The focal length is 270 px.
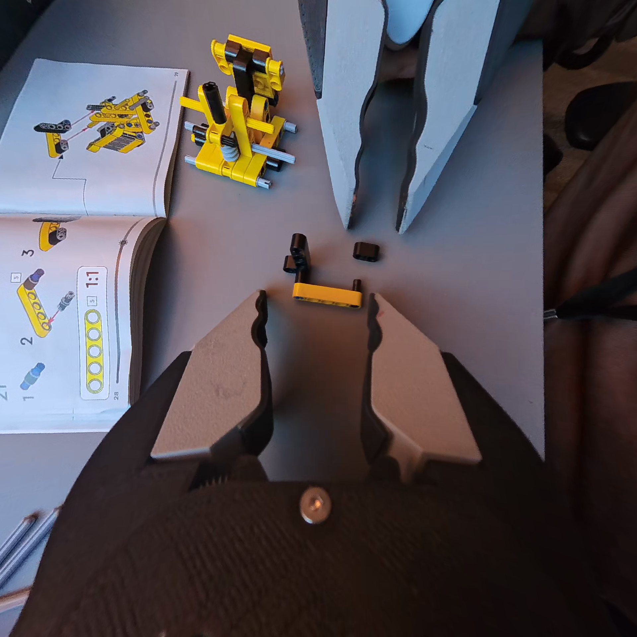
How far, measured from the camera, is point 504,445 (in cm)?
6.4

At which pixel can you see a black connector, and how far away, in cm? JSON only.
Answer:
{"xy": [298, 253], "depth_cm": 13.4}

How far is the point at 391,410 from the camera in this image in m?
0.072

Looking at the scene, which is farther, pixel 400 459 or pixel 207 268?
pixel 207 268

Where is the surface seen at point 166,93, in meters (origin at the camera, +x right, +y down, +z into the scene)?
(-0.104, -0.154, 0.183)

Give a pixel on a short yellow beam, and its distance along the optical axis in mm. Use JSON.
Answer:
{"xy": [326, 295], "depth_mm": 148}

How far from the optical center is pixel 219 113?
0.138 m

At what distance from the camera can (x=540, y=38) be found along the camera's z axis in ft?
0.724

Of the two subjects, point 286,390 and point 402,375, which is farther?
point 286,390

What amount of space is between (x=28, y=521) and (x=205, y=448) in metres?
0.131

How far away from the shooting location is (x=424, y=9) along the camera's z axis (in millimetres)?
129

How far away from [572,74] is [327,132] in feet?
6.124

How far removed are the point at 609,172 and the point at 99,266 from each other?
0.350 meters

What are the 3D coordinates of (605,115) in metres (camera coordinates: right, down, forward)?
(0.294, -0.208, 0.274)

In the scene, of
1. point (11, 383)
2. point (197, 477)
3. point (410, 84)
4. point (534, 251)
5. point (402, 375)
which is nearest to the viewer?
point (197, 477)

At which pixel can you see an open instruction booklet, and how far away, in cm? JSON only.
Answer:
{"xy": [69, 241], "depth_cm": 13.1}

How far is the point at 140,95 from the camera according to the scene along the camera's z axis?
0.181 metres

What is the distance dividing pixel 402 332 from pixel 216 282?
0.358ft

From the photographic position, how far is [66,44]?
0.190 metres

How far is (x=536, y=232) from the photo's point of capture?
176 mm

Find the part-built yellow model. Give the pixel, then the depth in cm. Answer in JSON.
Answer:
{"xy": [241, 117], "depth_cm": 14.4}
